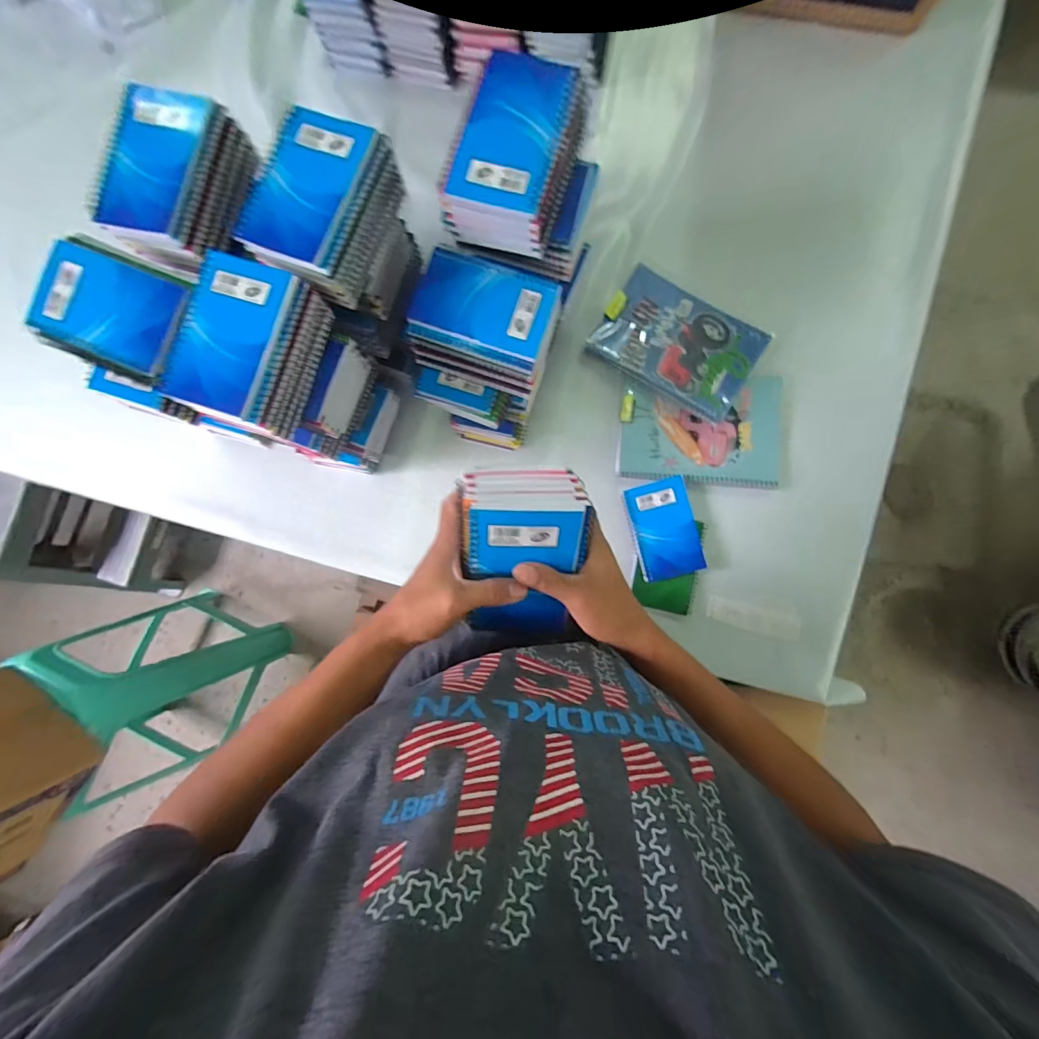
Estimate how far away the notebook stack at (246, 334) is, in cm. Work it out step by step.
Edge pixels: (277, 269), (223, 420)
True size ≈ 14.4 cm
Size in pixels = √((277 - 223)² + (420 - 269)²) = 160 px
Focal length ≈ 440 px
Depth = focal length · true size / size in pixels = 440 · 14.4 / 160 = 39.6 cm
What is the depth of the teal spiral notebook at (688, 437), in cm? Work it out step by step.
Edge pixels: (619, 434), (785, 434)
True size ≈ 22.7 cm
Size in pixels = 785 - 619 = 166 px
Depth = focal length · true size / size in pixels = 440 · 22.7 / 166 = 60.2 cm
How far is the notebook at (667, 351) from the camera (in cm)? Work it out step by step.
Edge pixels: (610, 304), (746, 382)
True size ≈ 21.7 cm
Size in pixels = √((746 - 610)² + (382 - 304)²) = 157 px
Depth = focal length · true size / size in pixels = 440 · 21.7 / 157 = 60.8 cm
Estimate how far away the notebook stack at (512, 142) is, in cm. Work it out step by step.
Edge pixels: (545, 60), (482, 248)
True size ≈ 17.5 cm
Size in pixels = √((545 - 482)² + (248 - 60)²) = 198 px
Depth = focal length · true size / size in pixels = 440 · 17.5 / 198 = 38.9 cm
